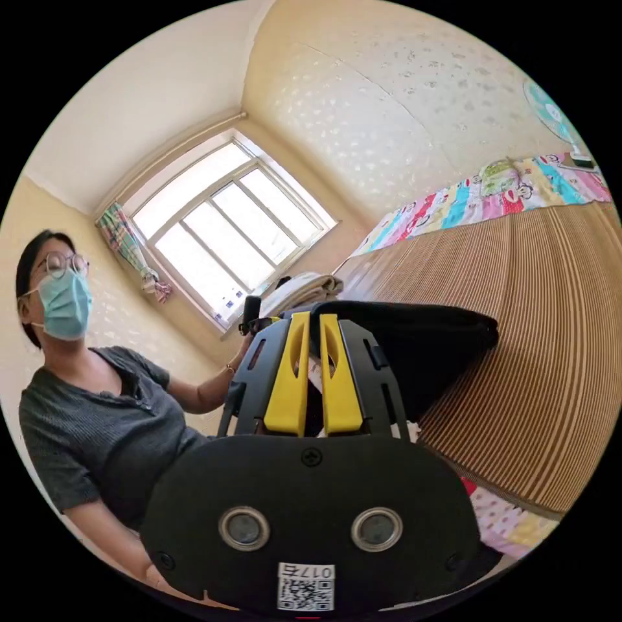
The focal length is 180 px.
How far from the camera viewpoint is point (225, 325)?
7.199 ft

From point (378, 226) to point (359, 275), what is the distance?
108.5 cm

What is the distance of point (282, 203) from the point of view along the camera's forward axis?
7.885 ft

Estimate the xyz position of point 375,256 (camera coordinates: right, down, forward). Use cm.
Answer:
(48.5, -46.0, 132.0)

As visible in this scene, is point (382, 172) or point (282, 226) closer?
point (382, 172)

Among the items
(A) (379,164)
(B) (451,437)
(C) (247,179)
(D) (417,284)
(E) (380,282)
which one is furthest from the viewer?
(C) (247,179)

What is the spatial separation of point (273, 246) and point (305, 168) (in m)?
1.328

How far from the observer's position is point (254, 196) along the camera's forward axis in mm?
2265

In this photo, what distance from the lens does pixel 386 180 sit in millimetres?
1647

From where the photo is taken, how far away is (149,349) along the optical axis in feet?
4.017

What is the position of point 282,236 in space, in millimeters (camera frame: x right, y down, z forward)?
(-436, -1129, 2429)

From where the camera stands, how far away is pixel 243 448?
46 millimetres

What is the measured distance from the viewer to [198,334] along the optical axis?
6.586 ft

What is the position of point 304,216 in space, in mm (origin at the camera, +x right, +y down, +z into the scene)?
(-120, -1507, 2504)

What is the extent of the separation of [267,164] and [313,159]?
74.9 cm

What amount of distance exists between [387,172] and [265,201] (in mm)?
1724

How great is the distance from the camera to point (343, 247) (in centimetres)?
241.7

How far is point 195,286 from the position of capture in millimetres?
2094

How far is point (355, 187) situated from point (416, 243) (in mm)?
1644

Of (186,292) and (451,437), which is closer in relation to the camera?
(451,437)

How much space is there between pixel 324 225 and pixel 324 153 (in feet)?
3.466

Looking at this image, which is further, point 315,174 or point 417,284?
point 315,174

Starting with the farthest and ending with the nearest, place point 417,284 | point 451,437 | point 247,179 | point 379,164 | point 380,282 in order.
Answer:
1. point 247,179
2. point 379,164
3. point 380,282
4. point 417,284
5. point 451,437
